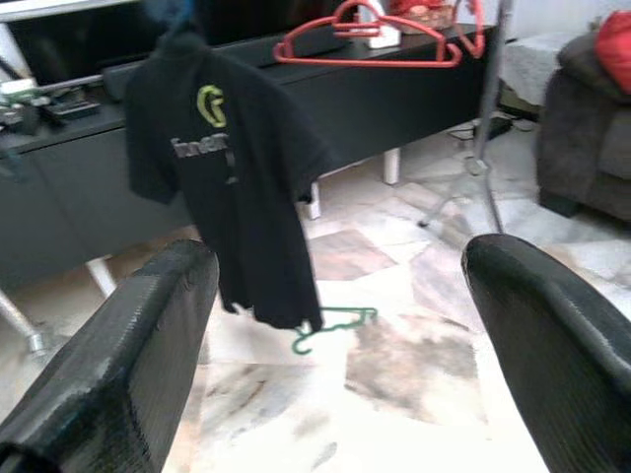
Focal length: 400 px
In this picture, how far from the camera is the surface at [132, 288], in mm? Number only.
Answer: 72
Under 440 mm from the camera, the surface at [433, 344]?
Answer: nope
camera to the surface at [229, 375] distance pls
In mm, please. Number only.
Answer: 986
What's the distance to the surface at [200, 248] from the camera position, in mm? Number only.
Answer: 96
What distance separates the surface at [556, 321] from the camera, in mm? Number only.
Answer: 67
